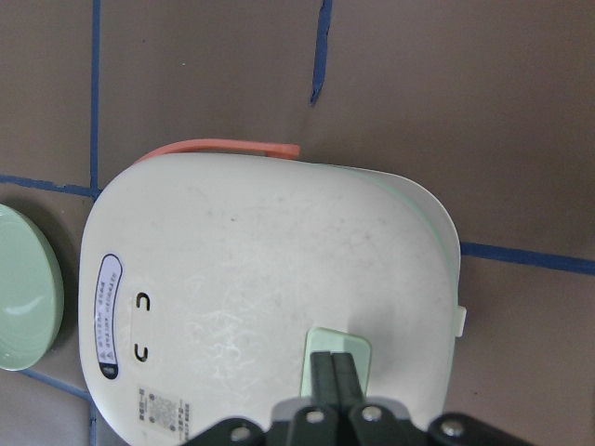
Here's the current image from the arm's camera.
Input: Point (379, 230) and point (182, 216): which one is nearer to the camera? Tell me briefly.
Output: Point (379, 230) is the nearer one.
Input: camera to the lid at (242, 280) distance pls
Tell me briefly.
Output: 17.9 cm or so.
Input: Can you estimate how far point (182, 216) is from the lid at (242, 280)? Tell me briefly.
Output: About 3.9 cm, straight-line.
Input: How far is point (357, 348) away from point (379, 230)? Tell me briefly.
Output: Looks like 4.6 cm.
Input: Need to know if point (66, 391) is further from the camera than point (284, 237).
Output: yes
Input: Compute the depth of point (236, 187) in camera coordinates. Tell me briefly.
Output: 18.1 cm, roughly.
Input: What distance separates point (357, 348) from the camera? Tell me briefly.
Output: About 16.4 cm from the camera.
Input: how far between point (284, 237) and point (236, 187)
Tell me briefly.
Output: 3.1 cm
